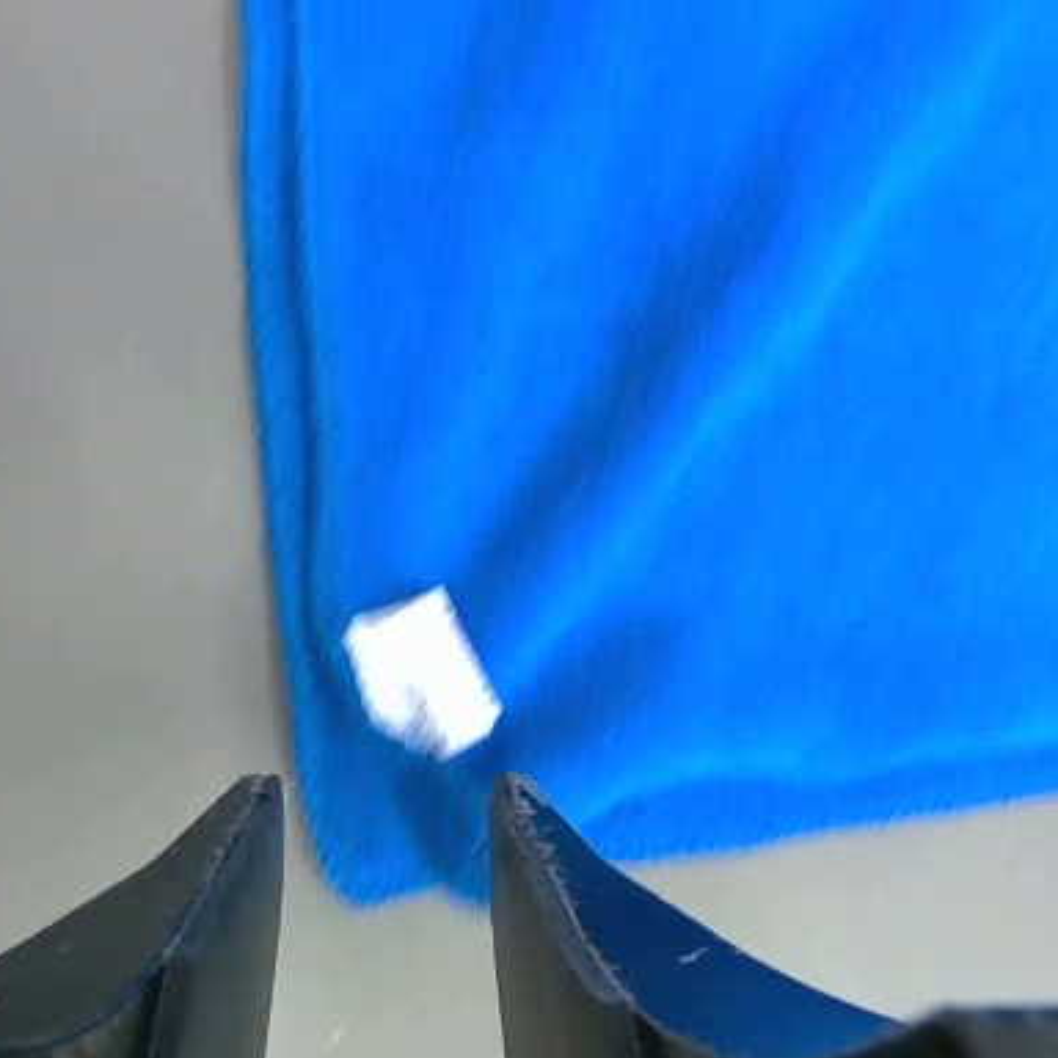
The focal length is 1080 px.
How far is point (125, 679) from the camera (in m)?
0.19
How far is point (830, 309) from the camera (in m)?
0.20
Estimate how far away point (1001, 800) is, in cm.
24.4
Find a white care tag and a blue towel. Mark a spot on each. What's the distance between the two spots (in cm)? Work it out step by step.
White care tag: at (431, 701), depth ≈ 19.2 cm
Blue towel: at (775, 345), depth ≈ 20.3 cm
Difference across the image ≈ 9.4 cm
Depth difference = 20.3 − 19.2 = 1.1 cm
Distance = √(difference across the image² + depth difference²) = √(9.4² + 1.1²) = 9.5 cm
